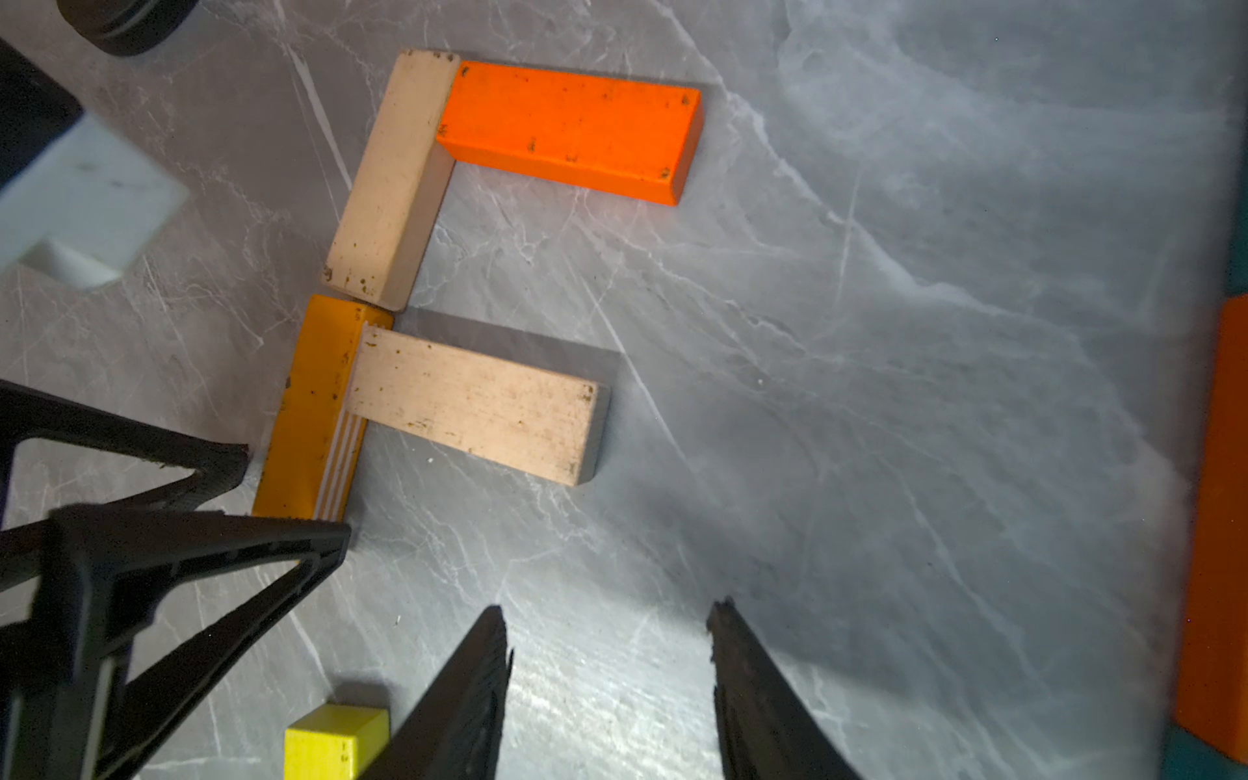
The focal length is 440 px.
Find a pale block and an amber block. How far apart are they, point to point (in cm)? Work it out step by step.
Pale block: at (391, 182), depth ~ 15.8 cm
Amber block: at (311, 413), depth ~ 15.6 cm
Difference in the image plane ~ 8.2 cm
Depth difference = 15.8 - 15.6 = 0.2 cm
Distance = sqrt(difference in the image plane**2 + depth difference**2) = sqrt(8.2**2 + 0.2**2) = 8.2 cm
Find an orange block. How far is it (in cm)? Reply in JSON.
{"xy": [567, 128], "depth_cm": 14.0}
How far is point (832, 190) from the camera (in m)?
0.129
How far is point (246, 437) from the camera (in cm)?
18.3
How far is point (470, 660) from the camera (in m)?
0.078
